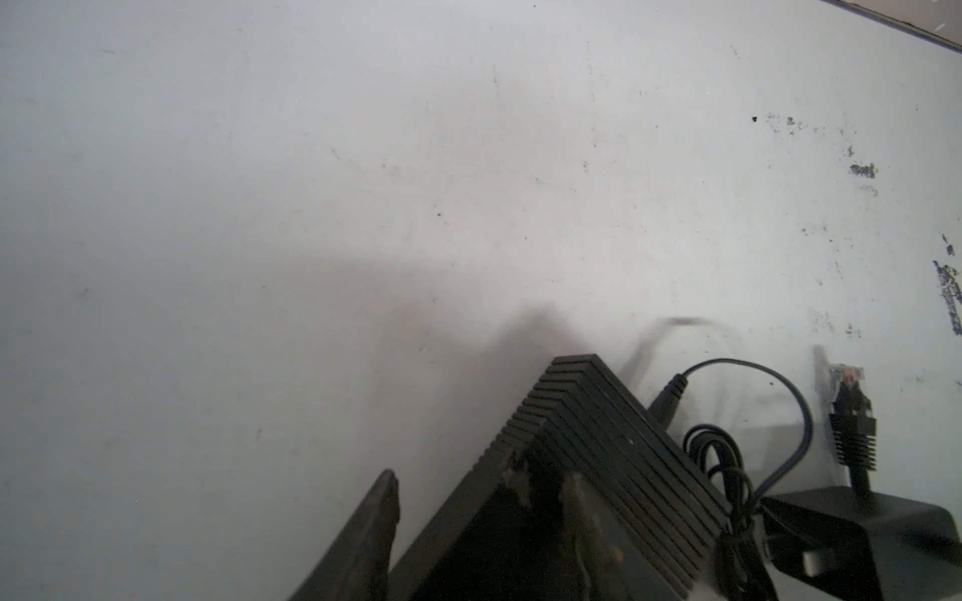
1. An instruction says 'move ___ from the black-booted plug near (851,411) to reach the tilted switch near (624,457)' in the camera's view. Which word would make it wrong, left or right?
right
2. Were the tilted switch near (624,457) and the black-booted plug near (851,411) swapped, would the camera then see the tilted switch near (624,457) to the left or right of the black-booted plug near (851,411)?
right
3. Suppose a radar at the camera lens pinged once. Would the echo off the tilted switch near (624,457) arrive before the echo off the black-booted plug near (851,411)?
yes
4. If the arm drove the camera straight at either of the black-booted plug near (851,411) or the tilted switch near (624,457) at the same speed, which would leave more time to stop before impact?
the black-booted plug
